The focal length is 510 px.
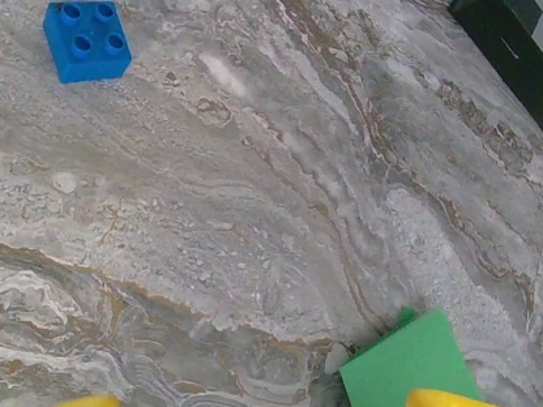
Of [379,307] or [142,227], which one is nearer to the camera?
[142,227]

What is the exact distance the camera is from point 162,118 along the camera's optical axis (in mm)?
273

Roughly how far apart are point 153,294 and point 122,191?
0.053 meters

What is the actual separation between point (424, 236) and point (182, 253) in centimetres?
18.3

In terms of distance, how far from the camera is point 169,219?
261 mm

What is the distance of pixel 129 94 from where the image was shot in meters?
0.267

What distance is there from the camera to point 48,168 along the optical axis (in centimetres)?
23.5

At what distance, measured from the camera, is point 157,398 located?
0.235 metres

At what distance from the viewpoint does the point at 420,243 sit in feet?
1.171

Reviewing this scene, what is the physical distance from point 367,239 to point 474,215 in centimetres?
11.5

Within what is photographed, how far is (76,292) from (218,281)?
0.238ft

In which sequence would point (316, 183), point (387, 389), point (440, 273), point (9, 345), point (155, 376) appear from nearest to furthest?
point (9, 345) < point (155, 376) < point (387, 389) < point (316, 183) < point (440, 273)

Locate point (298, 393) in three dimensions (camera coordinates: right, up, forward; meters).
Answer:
(0.015, -0.104, 0.276)

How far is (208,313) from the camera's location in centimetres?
25.9

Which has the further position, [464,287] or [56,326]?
[464,287]

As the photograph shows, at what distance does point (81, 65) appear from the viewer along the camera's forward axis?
0.787 feet

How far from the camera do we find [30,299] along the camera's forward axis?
217 mm

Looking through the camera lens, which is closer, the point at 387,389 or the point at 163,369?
the point at 163,369

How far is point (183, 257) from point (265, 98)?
11.4 centimetres

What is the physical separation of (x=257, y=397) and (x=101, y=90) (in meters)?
0.177

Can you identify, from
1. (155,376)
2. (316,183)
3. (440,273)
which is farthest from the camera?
(440,273)

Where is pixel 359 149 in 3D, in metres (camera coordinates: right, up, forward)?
(0.059, 0.036, 0.347)

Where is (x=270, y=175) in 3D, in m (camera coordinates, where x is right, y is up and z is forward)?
(-0.001, 0.016, 0.302)
